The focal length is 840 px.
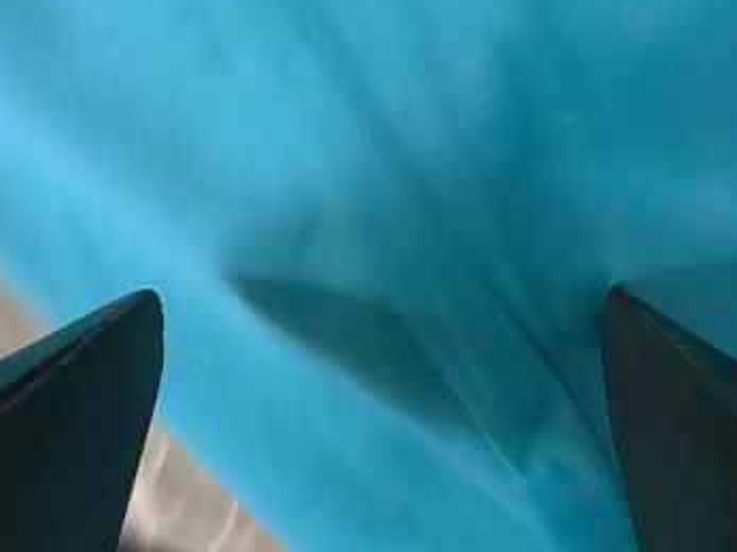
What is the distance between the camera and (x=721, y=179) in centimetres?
13.0

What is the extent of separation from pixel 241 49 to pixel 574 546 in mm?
120

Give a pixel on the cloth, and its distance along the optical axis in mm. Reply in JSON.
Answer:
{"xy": [561, 22], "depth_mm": 129}

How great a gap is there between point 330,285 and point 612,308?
0.191 feet

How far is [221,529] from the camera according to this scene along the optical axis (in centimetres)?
22.9

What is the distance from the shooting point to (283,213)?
17.0cm

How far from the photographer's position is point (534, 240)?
14.9cm

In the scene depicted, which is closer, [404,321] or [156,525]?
[404,321]

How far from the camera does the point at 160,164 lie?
0.18m

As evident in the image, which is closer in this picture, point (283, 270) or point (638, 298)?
point (638, 298)

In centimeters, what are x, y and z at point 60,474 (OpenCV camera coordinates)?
(-3.9, 2.5, 11.0)

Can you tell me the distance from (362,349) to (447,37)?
67 millimetres

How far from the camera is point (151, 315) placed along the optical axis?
0.14 metres

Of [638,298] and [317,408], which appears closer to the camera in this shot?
[638,298]

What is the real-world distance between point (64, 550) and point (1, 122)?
120mm

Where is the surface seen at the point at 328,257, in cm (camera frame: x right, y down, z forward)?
(-0.8, -0.4, 16.9)

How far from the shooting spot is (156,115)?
17.5 centimetres

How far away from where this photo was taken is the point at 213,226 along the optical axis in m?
0.18
